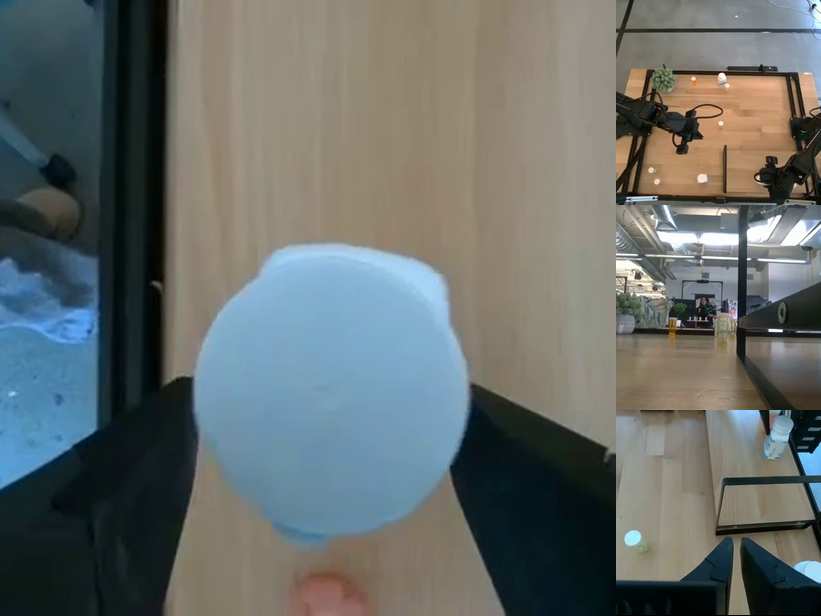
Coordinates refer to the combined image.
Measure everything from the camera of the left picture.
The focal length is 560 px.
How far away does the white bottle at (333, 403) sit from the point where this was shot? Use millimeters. Roughly 72 millimeters.
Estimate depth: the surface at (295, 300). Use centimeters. Roughly 7.3 centimeters.
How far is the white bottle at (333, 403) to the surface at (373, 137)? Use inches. Roughly 4.2 inches.
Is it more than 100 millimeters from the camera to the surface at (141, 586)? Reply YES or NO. NO.
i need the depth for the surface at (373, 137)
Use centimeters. Roughly 15.9 centimeters.
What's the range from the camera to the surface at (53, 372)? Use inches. Roughly 41.0 inches.
